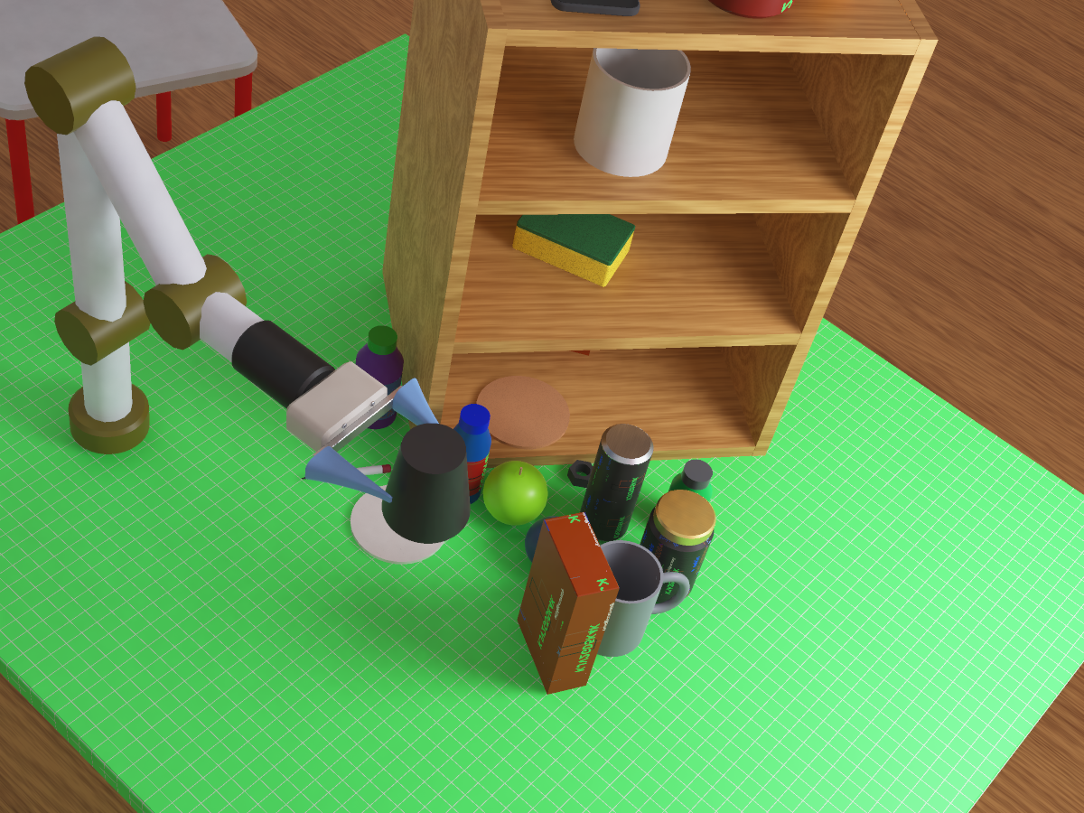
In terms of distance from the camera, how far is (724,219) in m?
1.681

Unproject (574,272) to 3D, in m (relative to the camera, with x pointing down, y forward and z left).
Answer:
(-0.137, 1.579, -0.033)

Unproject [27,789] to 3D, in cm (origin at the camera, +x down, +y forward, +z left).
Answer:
(52.8, 212.5, 70.9)

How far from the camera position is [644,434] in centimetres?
153.5

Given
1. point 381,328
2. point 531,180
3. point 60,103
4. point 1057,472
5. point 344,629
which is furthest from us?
point 1057,472

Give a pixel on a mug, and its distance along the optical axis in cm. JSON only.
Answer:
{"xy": [629, 113], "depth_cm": 136.4}

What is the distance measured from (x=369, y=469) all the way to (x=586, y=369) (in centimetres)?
29.0

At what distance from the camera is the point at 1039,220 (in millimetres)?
3361

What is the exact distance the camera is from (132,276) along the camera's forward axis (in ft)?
5.753

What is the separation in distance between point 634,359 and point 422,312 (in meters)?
0.309

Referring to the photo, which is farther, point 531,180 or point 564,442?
point 564,442

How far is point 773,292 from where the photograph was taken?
5.300 feet

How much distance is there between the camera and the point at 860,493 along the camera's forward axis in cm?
171.2

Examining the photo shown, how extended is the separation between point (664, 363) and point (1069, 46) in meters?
2.544

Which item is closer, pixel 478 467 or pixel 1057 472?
pixel 478 467

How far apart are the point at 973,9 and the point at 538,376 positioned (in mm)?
2623

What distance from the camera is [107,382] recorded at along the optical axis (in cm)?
152.1

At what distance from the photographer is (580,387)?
172.9cm

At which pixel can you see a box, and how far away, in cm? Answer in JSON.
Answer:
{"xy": [566, 602], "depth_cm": 138.1}
